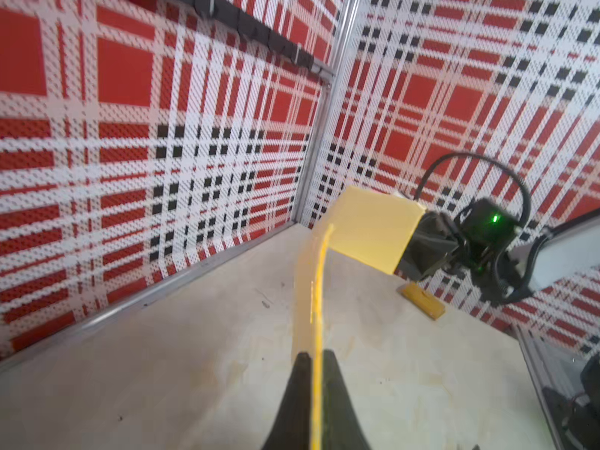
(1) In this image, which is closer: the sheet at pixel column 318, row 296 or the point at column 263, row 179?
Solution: The sheet at pixel column 318, row 296
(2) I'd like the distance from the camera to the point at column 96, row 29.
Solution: Around 300 mm
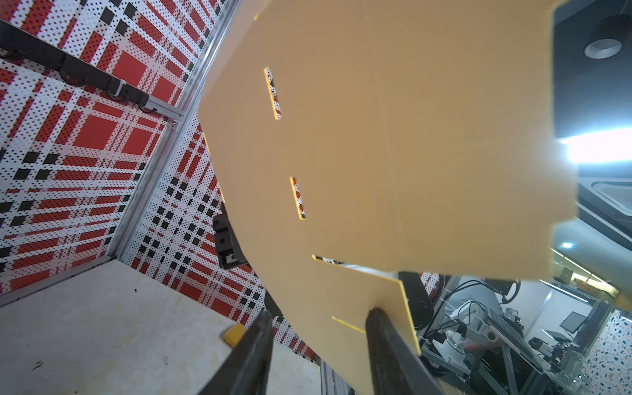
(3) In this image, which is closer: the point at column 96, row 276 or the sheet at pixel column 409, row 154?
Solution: The sheet at pixel column 409, row 154
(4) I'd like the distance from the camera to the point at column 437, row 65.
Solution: Around 55 mm
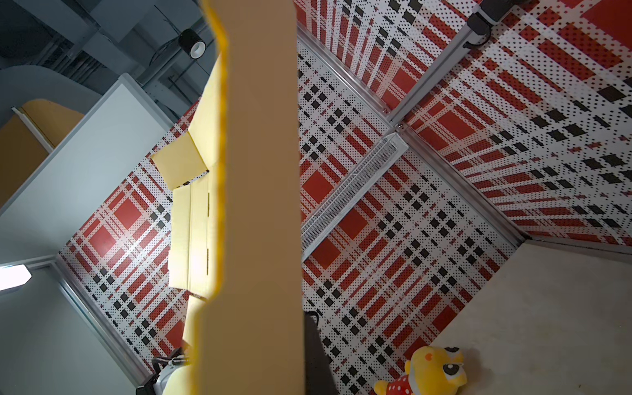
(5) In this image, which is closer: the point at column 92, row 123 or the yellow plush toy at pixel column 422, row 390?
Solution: The yellow plush toy at pixel column 422, row 390
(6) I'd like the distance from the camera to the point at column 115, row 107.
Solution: Around 866 mm
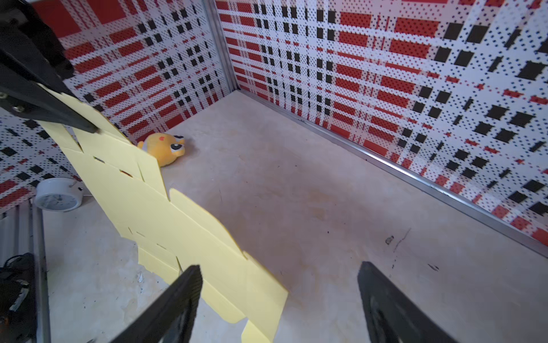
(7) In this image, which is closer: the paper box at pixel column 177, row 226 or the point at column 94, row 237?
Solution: The paper box at pixel column 177, row 226
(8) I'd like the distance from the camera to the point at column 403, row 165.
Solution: Around 504 mm
